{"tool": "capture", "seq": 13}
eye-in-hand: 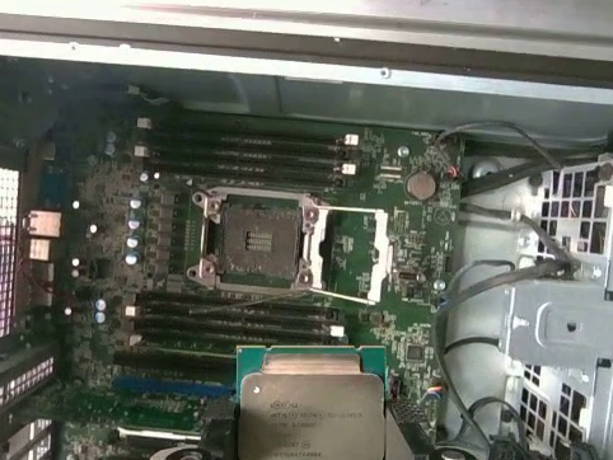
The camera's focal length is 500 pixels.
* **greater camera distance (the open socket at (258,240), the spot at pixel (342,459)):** the open socket at (258,240)
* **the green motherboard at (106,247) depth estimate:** 37.2 cm
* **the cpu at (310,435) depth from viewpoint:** 14.6 cm
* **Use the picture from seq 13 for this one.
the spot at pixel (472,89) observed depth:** 22.5 cm
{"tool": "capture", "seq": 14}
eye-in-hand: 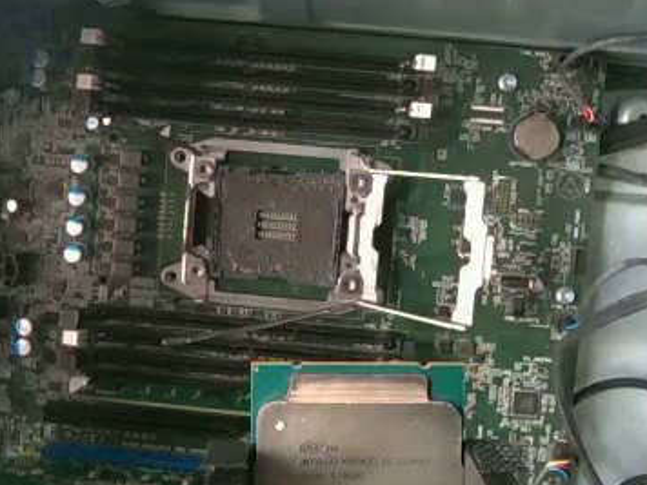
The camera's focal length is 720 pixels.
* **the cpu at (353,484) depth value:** 14.8 cm
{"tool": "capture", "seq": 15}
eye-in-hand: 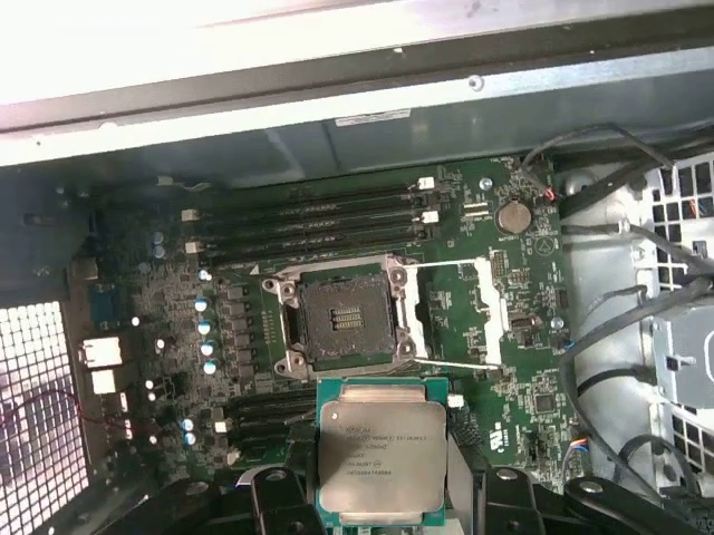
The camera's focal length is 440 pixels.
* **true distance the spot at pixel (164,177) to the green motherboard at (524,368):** 25.0 cm
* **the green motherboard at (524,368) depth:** 28.9 cm
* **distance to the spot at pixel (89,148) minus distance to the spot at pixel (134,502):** -14.2 cm
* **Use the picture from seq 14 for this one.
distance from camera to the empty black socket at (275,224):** 33.3 cm
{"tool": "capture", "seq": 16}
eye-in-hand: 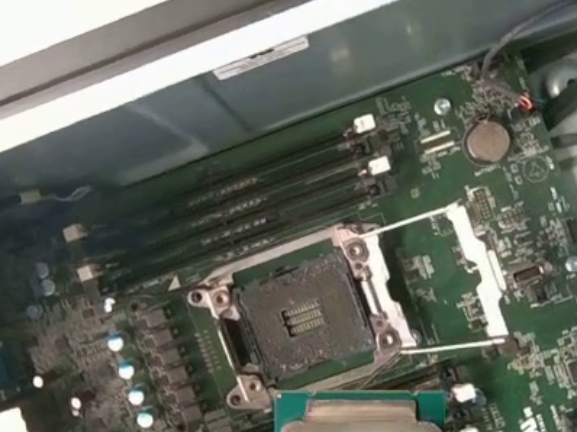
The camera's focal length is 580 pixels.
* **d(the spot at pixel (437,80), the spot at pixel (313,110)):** 6.3 cm
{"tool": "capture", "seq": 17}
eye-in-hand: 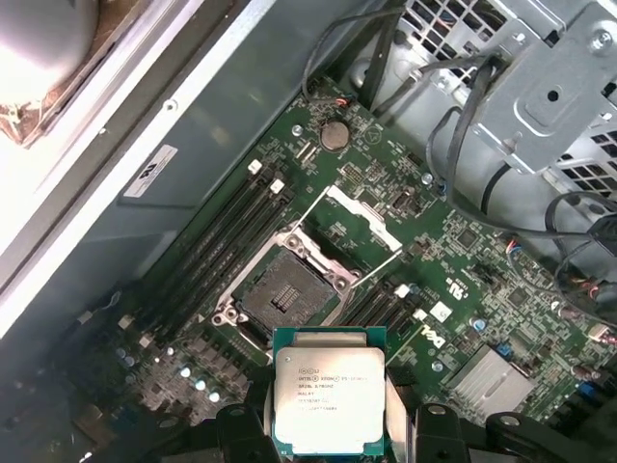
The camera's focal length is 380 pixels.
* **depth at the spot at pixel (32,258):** 13.9 cm
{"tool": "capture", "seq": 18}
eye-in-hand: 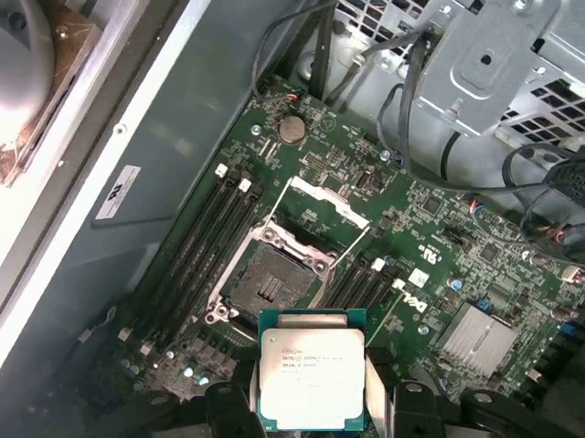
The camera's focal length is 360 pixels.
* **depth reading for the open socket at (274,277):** 28.7 cm
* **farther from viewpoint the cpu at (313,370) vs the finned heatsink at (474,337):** the finned heatsink
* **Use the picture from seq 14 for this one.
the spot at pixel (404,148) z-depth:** 33.1 cm
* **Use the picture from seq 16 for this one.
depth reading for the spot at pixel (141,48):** 14.2 cm
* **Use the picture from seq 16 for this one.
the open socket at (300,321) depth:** 28.5 cm
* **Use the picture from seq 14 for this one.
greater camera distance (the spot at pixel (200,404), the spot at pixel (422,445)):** the spot at pixel (200,404)
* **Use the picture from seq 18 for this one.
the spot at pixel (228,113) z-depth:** 26.1 cm
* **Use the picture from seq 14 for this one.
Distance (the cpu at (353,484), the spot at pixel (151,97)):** 23.2 cm
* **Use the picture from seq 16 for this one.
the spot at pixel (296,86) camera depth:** 22.9 cm
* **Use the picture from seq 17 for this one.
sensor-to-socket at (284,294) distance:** 28.8 cm
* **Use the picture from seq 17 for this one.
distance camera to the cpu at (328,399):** 14.4 cm
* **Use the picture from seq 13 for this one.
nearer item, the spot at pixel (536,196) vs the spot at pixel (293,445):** the spot at pixel (293,445)
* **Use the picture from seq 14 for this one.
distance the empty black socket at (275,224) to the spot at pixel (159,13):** 11.2 cm
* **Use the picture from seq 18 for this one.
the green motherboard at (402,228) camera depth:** 28.4 cm
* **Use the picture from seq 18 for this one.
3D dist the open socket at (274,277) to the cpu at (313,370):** 14.6 cm
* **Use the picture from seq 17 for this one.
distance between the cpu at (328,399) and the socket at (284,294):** 14.7 cm
